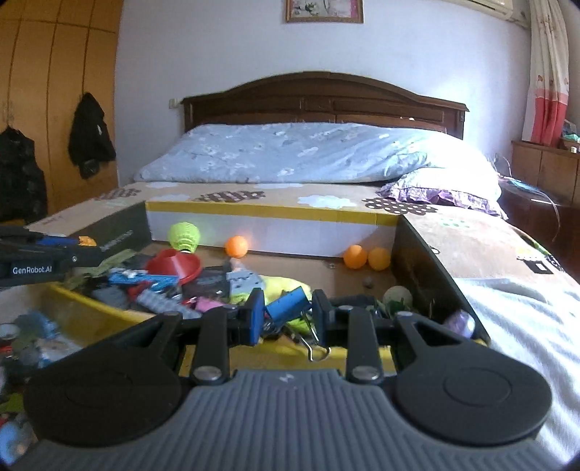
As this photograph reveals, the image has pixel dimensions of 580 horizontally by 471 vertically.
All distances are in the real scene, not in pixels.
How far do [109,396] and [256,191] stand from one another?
1027 mm

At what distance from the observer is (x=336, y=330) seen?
0.289ft

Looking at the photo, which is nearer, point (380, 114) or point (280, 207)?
point (280, 207)

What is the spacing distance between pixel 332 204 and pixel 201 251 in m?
0.49

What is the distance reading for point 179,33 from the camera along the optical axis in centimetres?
173.8

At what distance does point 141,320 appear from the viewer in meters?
0.17

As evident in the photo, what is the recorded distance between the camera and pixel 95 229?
370 millimetres

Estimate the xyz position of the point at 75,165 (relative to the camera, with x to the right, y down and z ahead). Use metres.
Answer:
(-1.864, -0.575, 1.790)

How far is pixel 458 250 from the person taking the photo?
0.52m

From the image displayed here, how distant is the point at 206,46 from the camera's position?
174.9cm

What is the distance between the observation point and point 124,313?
7.01 inches

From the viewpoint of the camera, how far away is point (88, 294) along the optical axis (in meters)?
0.19

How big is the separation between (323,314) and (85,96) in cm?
270.8

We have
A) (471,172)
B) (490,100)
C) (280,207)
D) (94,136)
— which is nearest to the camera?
(280,207)

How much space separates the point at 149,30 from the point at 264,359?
2.83 meters

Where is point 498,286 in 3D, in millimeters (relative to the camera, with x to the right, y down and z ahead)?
(361, 95, 350)

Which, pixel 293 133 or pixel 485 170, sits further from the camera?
pixel 293 133

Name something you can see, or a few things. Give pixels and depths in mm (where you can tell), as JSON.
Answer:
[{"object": "quilt", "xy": [290, 154], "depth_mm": 1321}, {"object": "headboard", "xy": [322, 97], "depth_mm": 1702}, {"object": "ping-pong balls", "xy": [236, 246], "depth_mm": 470}, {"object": "cardboard box", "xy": [268, 211], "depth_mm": 479}, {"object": "matt blue binder clip", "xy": [289, 306]}]
